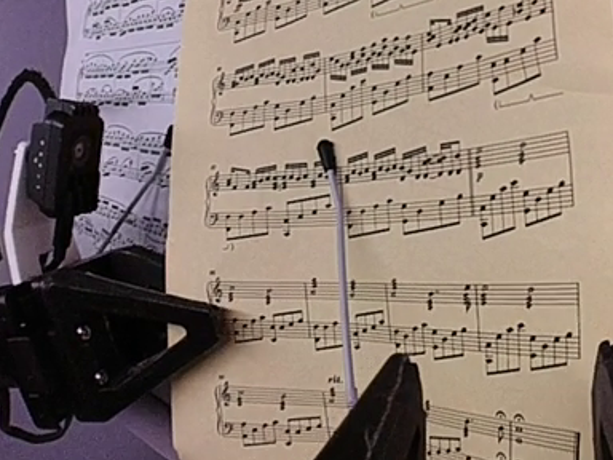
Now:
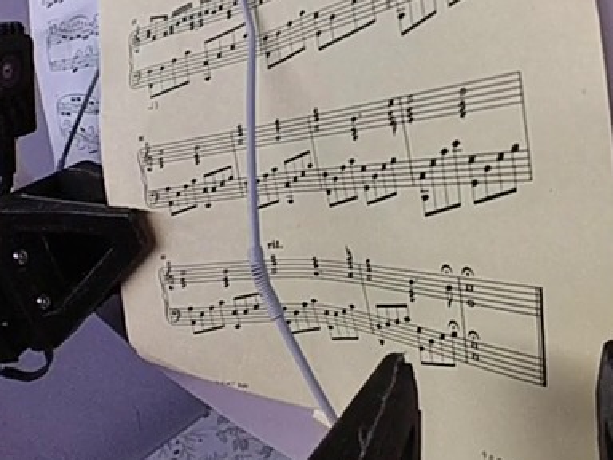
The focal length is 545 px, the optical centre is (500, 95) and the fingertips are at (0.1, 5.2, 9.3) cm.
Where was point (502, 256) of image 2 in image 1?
[550, 409]
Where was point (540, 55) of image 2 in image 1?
[595, 274]
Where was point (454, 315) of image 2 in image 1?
[502, 448]
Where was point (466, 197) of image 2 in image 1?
[525, 364]
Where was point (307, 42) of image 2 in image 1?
[392, 225]
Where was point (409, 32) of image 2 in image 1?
[489, 238]
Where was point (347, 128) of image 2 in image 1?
[423, 299]
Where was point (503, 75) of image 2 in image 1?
[565, 283]
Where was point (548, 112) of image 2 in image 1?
[597, 314]
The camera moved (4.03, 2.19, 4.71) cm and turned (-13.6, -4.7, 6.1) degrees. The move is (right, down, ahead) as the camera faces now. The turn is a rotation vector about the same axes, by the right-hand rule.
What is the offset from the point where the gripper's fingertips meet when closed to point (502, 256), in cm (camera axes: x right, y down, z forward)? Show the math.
Match in image 1: (550, 409)
Lens distortion: too large to triangulate
Estimated depth ≈ 12.0 cm
Right of the camera = (x − centre x) × depth ÷ focal length = (502 − 500) × 12.0 ÷ 545 = 0.0 cm
Down from the camera = (y − centre y) × depth ÷ focal length = (256 − 95) × 12.0 ÷ 545 = 3.5 cm
From the fingertips = (right, down, depth) − fingertips = (0.0, 3.5, 12.0) − (0.1, 5.2, 9.3) = (-0.1, -1.7, 2.7) cm
If I closed now, would that point be between the fingertips? no
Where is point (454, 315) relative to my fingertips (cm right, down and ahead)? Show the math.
Match in image 1: (502, 448)
Lens distortion: too large to triangulate
Estimated depth ≈ 13.0 cm
Right of the camera ≈ -1.2 cm
Down from the camera ≈ 5.6 cm
From the fingertips = (right, down, depth) − fingertips = (-1.2, 5.6, 13.0) − (0.1, 5.2, 9.3) = (-1.3, 0.4, 3.7) cm
If I closed now, would that point be between the fingertips? no
